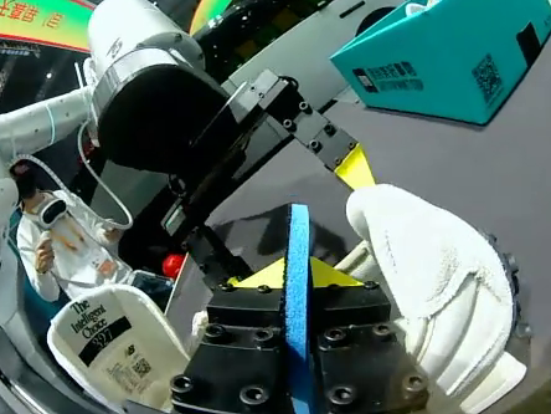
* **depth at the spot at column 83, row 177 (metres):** 2.648
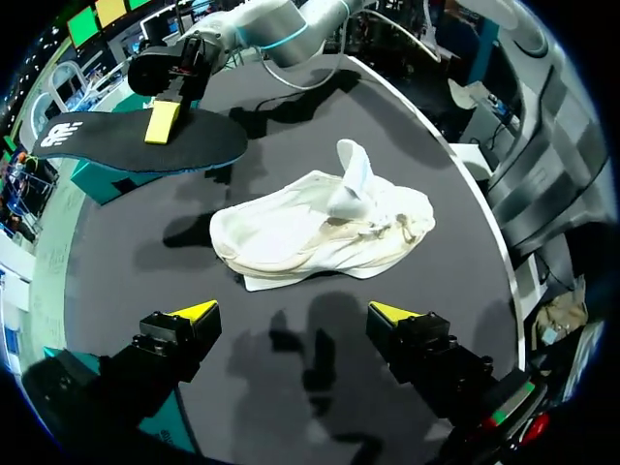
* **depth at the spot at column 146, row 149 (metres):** 0.122
